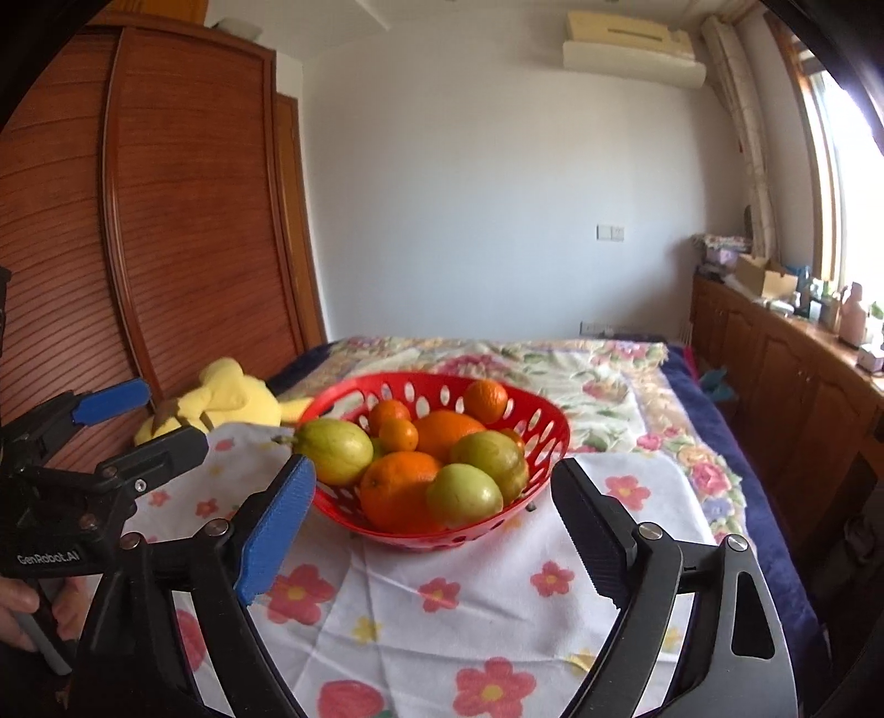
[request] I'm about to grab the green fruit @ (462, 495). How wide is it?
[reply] 47 millimetres
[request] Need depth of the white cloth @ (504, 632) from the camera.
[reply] 188 millimetres
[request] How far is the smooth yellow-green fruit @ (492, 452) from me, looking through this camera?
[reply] 253 millimetres
